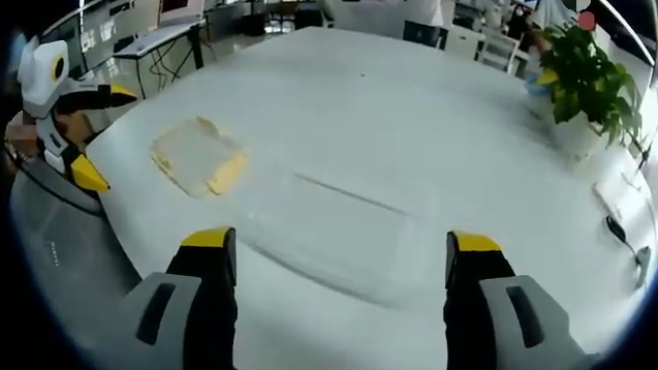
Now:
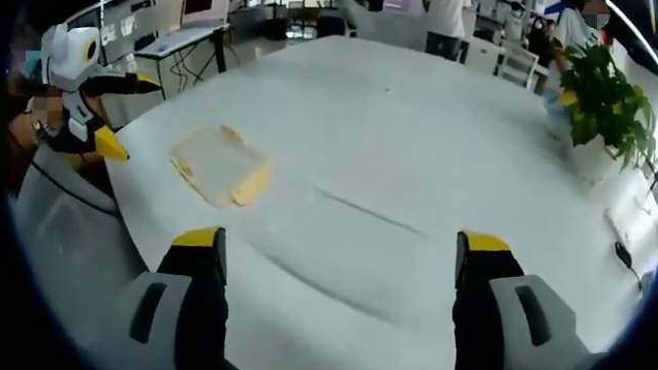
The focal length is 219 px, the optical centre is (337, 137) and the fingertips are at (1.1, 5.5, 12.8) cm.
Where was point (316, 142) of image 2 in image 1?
[293, 129]
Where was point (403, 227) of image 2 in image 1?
[387, 209]
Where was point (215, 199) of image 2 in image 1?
[193, 190]
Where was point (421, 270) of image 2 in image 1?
[409, 251]
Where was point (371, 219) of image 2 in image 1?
[352, 202]
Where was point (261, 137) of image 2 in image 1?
[239, 128]
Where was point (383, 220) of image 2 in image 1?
[366, 202]
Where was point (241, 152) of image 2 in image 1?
[218, 142]
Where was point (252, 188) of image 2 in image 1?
[228, 176]
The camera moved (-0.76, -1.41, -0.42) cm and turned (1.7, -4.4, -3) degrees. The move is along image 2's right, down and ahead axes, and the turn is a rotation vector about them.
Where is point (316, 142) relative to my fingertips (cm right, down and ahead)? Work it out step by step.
Same point in image 1: (293, 129)
Lens distortion: small
Corrected for the turn = (293, 129) rotated by (-1.7, 4.4, 3) degrees = (311, 134)
Disparity in y = 134 − 142 = -8 px, too small to triangulate
Depth by eye ≈ 35.0 cm
Right of the camera = (x − centre x) × depth ÷ focal length = (316 − 337) × 35.0 ÷ 219 = -3.4 cm
Down from the camera = (y − centre y) × depth ÷ focal length = (142 − 137) × 35.0 ÷ 219 = 0.8 cm
Offset = (right, down, depth) − fingertips = (-3.4, 0.8, 35.0) − (1.1, 5.5, 12.8) = (-4.5, -4.7, 22.2) cm
Between the fingers? no
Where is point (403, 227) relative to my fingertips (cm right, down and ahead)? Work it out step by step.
Same point in image 1: (387, 209)
Lens distortion: small
Corrected for the turn = (387, 209) rotated by (-1.7, 4.4, 3) degrees = (402, 221)
Disparity in y = 221 − 227 = -6 px, too small to triangulate
Depth by eye ≈ 22.9 cm
Right of the camera ≈ 7.6 cm
Down from the camera ≈ 10.5 cm
Offset = (right, down, depth) − fingertips = (7.6, 10.5, 22.9) − (1.1, 5.5, 12.8) = (6.5, 5.0, 10.1) cm
Between the fingers? no
